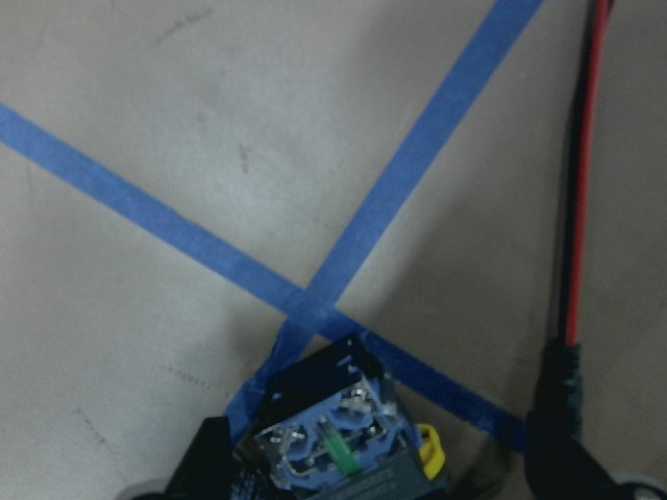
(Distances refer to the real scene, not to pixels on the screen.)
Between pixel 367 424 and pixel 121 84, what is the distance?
4.32 inches

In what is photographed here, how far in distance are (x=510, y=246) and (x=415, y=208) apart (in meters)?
0.03

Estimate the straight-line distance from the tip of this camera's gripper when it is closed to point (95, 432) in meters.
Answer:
0.09

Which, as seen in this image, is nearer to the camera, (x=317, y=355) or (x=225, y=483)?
(x=225, y=483)

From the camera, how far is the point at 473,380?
15.1 cm

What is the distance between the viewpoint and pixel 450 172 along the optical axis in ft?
0.43

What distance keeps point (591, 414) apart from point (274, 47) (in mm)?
145

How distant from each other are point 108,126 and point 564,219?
0.13 metres

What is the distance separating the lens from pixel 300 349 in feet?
0.49

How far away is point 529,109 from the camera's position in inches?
4.99

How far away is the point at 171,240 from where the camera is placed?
0.14m

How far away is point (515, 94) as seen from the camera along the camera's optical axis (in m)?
0.13

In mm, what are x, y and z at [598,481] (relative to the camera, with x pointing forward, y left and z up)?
(102, -56, -50)

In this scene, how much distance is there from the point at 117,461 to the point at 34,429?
0.096ft

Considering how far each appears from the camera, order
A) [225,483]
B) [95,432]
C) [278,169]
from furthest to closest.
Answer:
[95,432], [278,169], [225,483]

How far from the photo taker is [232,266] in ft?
0.47

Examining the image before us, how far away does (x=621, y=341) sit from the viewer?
145 mm

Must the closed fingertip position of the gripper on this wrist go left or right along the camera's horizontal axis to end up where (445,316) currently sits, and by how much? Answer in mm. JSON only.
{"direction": "right", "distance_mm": 20}

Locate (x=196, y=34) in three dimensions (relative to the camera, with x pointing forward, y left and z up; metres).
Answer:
(0.124, 0.036, 0.055)

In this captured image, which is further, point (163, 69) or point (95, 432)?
point (95, 432)

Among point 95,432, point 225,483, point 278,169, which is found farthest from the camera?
point 95,432

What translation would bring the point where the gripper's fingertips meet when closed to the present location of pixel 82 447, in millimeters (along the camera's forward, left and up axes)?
(2, 98, -9)

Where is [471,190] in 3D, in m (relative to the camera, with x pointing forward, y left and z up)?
(0.134, -0.037, 0.016)

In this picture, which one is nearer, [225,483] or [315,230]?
[225,483]

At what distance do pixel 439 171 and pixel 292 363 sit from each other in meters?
0.07

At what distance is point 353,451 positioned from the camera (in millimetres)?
123
